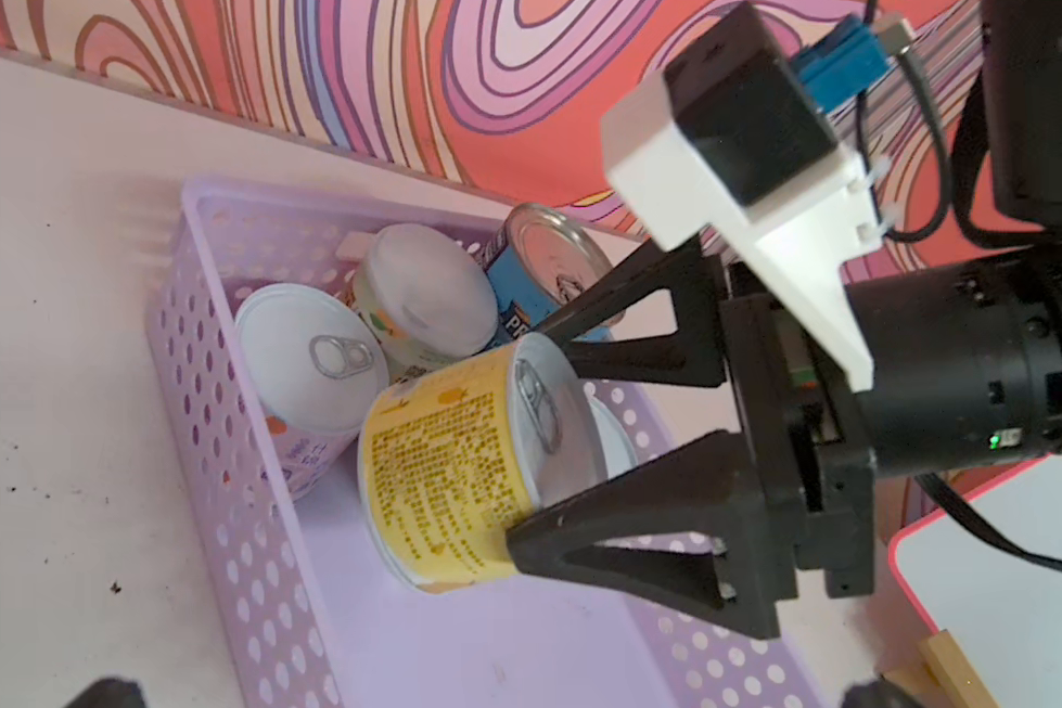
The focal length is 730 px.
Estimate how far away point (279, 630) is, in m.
0.254
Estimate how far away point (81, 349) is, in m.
0.327
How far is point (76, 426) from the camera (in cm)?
30.5
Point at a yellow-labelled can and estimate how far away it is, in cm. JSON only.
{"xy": [436, 461], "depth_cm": 24.2}
